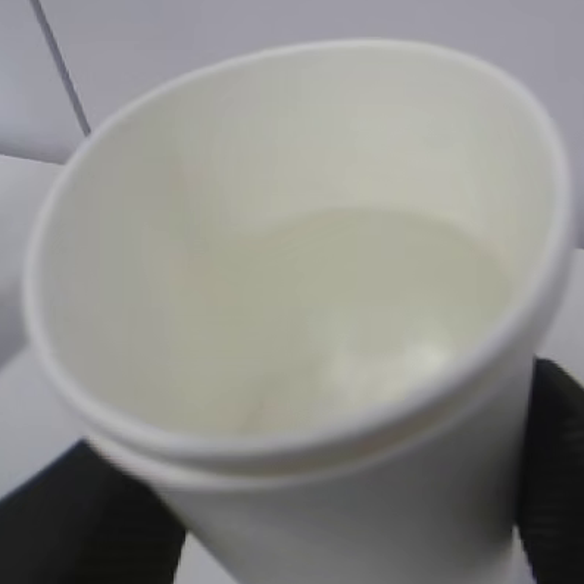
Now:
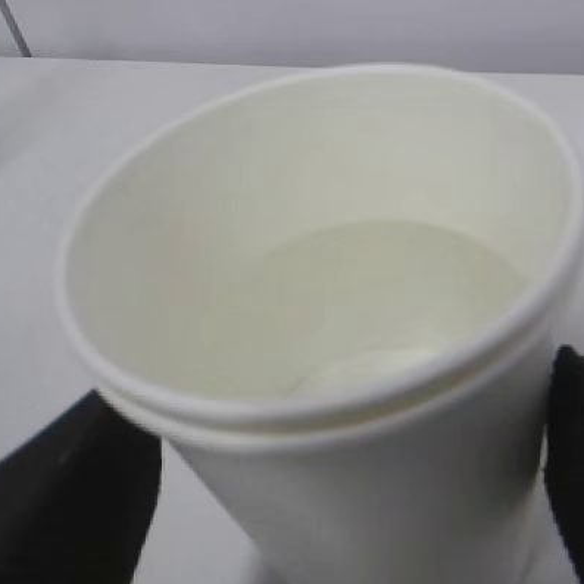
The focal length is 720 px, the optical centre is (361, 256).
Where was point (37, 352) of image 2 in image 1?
hidden
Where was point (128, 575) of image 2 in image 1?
on the gripper
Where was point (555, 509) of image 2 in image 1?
on the gripper
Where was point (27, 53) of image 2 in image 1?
hidden
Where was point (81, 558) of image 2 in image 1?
on the gripper
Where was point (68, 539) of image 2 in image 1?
on the gripper
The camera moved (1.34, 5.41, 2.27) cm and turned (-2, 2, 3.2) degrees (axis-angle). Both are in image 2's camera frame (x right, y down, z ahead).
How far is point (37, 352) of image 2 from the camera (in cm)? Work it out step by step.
Match in image 1: hidden, so can't triangulate
Depth by eye: about 22.2 cm
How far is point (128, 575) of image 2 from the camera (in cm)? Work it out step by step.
Match in image 1: it moves with the camera, so can't triangulate
Depth by eye: about 10.6 cm
